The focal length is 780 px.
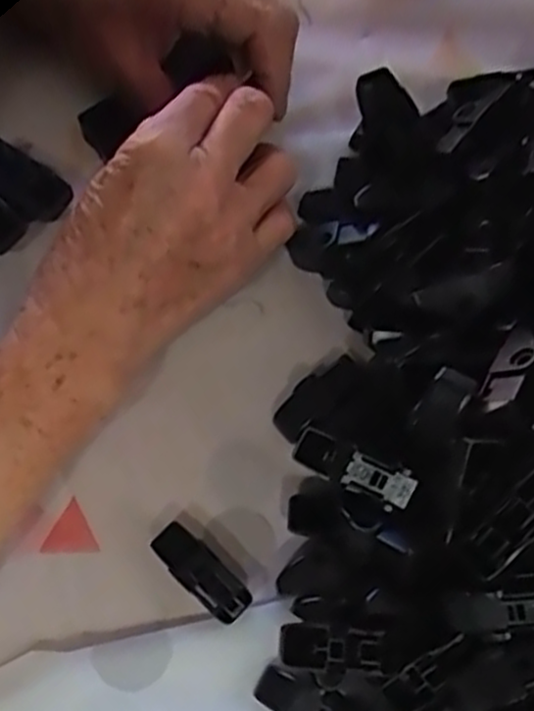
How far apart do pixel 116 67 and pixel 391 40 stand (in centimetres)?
14.8

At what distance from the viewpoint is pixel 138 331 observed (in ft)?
1.083

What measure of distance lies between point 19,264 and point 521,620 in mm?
269

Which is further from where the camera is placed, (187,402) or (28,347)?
(187,402)

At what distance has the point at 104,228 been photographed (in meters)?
0.320

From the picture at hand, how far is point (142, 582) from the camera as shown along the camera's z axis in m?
0.329

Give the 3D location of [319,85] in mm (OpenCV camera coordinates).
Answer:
(26, -136, 420)

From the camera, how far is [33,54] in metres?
0.386

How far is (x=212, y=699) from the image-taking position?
30.5 cm

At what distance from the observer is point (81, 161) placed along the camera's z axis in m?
0.400

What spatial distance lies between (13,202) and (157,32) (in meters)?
0.101

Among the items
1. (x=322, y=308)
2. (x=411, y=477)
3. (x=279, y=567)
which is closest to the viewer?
(x=411, y=477)

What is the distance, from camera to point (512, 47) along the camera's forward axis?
1.433 feet

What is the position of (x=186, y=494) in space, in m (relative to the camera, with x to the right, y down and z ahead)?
(-0.036, 0.062, 0.347)

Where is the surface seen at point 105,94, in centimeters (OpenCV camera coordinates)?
(-7.7, -12.3, 38.5)

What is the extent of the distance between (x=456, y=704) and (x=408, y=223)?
0.200 m

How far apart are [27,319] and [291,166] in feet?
0.462

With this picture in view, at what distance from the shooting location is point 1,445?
0.978 feet

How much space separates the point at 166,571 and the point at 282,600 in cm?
5.2

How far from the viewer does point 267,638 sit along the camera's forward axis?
32.3cm

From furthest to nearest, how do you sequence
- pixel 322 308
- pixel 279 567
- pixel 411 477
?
1. pixel 322 308
2. pixel 279 567
3. pixel 411 477

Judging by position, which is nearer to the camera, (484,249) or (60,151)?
(484,249)

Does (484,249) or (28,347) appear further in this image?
(484,249)
